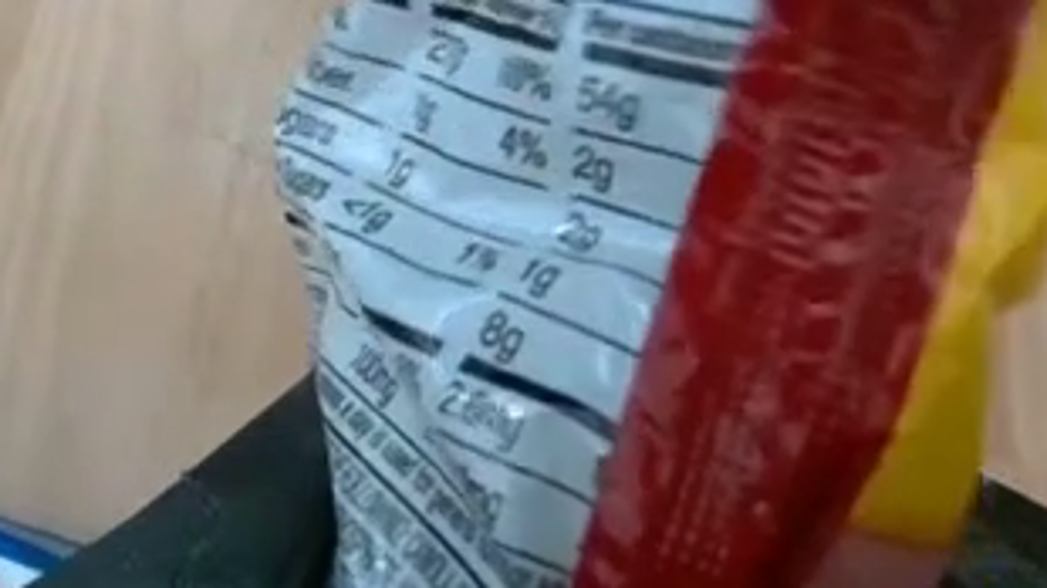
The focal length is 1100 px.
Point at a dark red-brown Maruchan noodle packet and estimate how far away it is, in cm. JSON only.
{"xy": [680, 123], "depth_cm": 5.8}
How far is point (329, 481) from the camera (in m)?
0.077
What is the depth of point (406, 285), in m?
0.064
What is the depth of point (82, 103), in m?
0.214
